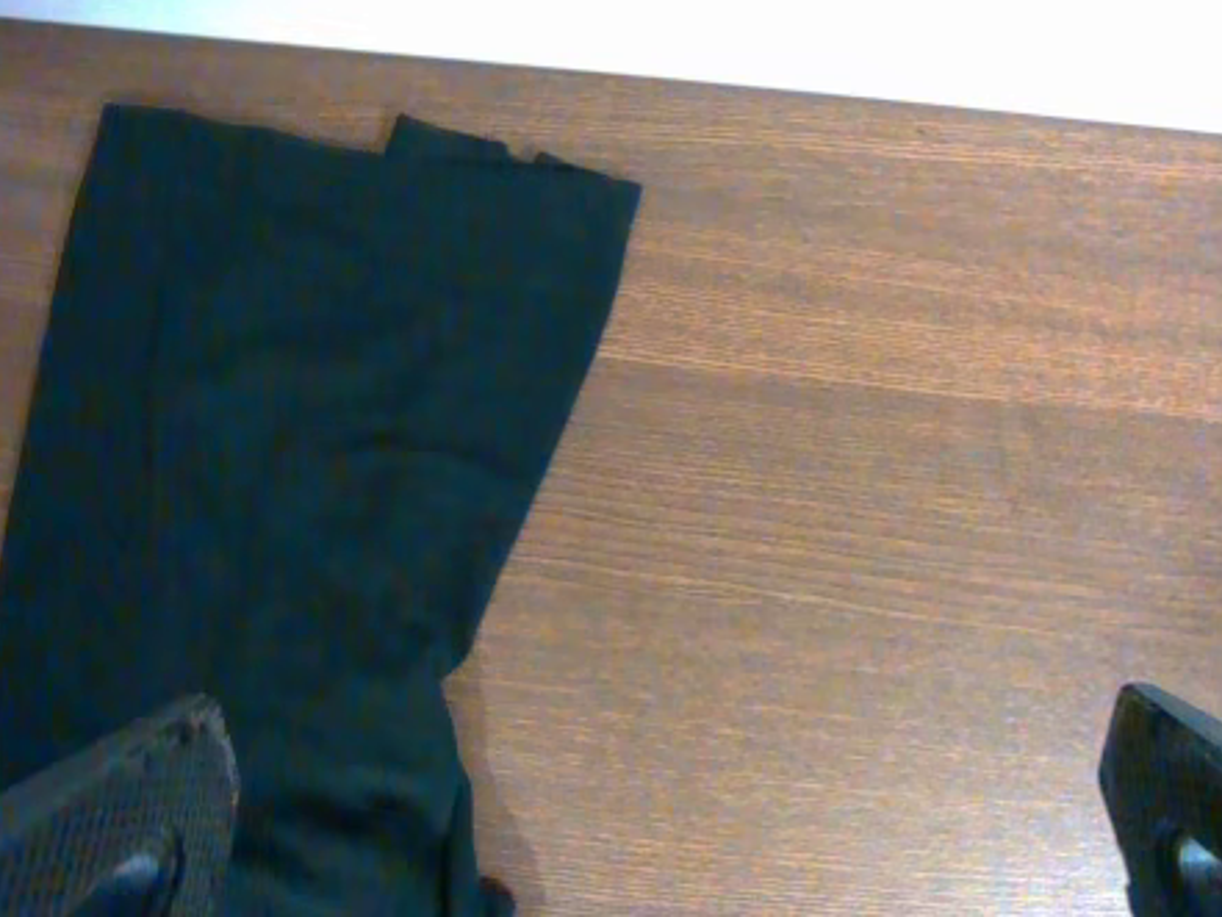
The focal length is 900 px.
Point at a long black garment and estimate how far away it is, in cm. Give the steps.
Pixel: (331, 306)
Opposite edges: (20, 461), (508, 550)
Span in the image = √((508 − 20)² + (550 − 461)²) = 496 px
Real span ≈ 22.5 cm
Distance = focal length × real span / span in the image = 900 × 22.5 / 496 = 40.8 cm
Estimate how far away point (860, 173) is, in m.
0.443
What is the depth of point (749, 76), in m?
0.445
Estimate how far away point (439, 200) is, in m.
0.431
